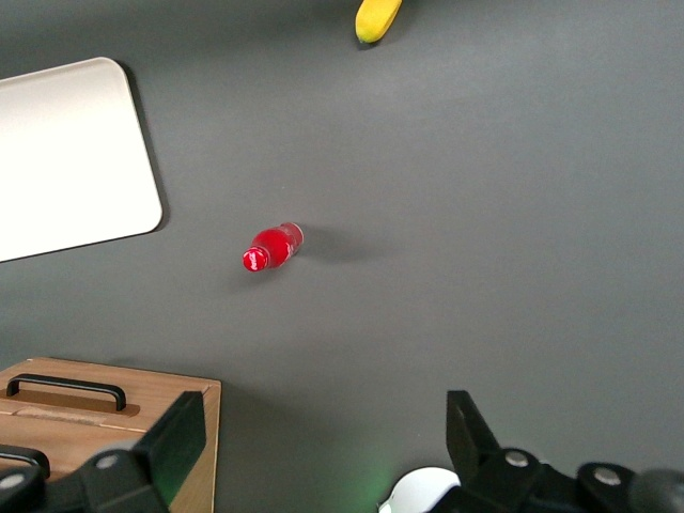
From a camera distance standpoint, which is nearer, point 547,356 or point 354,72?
point 354,72

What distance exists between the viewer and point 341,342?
0.679 metres

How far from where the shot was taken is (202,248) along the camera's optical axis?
2.164 ft

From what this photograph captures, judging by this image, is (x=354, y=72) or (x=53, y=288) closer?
(x=354, y=72)

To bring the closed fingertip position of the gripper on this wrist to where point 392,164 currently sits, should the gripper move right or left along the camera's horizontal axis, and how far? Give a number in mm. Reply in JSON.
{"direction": "right", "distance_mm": 80}

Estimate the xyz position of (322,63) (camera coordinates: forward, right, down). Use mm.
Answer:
(605, -36, -286)

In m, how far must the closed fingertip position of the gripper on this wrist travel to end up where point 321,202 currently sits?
0.506

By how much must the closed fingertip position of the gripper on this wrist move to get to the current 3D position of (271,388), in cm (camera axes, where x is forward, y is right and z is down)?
(54.2, -11.7, 17.0)

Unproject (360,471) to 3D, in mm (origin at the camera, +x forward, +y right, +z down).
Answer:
(720, 24, 378)

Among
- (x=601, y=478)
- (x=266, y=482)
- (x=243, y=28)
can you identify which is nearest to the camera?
(x=601, y=478)

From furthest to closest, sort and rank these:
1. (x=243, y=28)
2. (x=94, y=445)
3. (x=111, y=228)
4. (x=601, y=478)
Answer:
(x=111, y=228) > (x=243, y=28) > (x=94, y=445) > (x=601, y=478)

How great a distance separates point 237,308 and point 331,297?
0.511ft

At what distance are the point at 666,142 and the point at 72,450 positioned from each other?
908 millimetres

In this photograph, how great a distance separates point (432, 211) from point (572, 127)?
240 millimetres

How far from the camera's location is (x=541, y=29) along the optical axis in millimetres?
587

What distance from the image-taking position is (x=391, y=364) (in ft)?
2.242

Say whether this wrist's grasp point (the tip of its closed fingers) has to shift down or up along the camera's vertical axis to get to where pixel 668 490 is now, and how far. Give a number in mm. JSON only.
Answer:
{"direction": "down", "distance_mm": 20}

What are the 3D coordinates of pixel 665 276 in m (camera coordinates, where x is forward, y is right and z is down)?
(0.643, 0.502, 0.030)

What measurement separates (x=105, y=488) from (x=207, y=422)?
0.634m

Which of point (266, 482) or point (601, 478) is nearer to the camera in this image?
point (601, 478)

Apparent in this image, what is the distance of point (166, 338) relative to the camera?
688 millimetres

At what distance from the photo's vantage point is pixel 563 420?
2.268 ft

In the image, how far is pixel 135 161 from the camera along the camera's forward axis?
637 millimetres

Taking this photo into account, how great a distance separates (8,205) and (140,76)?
0.996 feet

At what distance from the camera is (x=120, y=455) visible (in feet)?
0.345

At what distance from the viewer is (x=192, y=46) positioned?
60.6cm

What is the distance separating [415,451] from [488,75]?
0.620 metres
